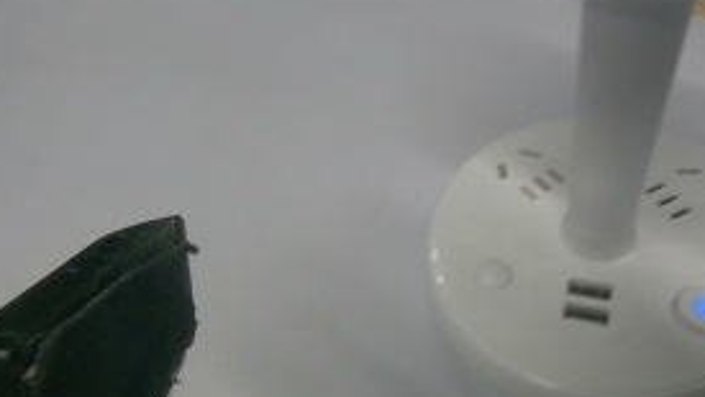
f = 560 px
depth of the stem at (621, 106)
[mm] around 129 mm
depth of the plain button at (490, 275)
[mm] around 179 mm
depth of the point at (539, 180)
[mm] around 198 mm
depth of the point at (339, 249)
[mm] around 237 mm
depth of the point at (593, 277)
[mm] around 169 mm
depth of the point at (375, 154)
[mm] around 268 mm
